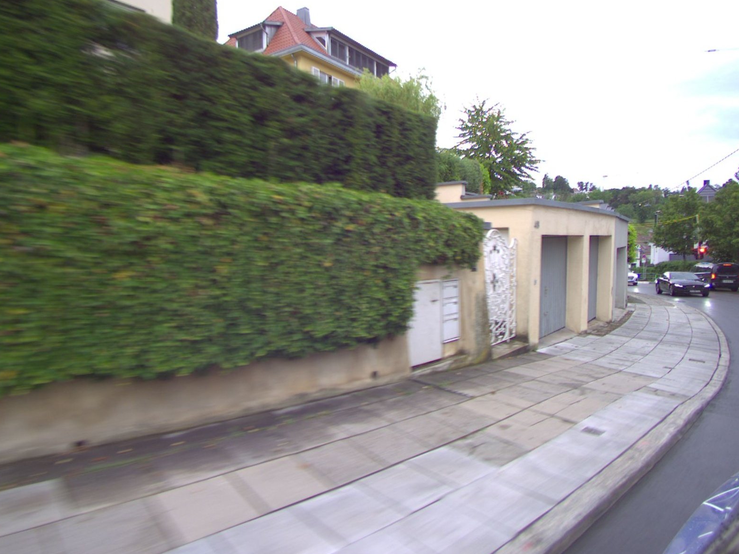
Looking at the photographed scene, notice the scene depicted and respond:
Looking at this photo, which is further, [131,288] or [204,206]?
[204,206]

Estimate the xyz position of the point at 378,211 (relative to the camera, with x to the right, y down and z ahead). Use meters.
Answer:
(0.09, -0.67, 4.96)

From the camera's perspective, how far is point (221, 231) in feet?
12.4

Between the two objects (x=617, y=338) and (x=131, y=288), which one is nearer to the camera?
(x=131, y=288)

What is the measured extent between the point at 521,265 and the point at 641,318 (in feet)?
26.4

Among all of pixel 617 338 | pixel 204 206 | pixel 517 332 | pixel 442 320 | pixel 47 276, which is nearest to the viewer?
pixel 47 276

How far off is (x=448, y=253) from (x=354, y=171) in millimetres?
1554

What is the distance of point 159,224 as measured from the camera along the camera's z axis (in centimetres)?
338

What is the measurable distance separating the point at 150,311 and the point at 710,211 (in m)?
46.5

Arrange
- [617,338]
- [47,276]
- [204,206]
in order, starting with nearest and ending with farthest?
[47,276] < [204,206] < [617,338]

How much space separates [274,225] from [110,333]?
1.57 m

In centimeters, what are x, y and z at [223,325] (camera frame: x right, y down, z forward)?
(-121, 38, 380)

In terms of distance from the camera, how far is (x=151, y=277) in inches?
133

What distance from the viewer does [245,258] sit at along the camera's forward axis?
3895mm

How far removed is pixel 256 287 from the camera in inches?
155

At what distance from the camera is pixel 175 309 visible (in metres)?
3.50

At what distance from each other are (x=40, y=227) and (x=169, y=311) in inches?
39.3

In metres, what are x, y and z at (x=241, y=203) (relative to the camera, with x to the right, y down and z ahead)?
(-1.07, -0.59, 3.84)

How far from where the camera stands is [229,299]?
3795mm

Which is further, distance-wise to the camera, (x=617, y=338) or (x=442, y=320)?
(x=617, y=338)

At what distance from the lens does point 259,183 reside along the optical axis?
4.01 meters

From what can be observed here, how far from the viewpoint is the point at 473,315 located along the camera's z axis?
22.3ft

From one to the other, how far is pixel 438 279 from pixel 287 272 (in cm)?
263
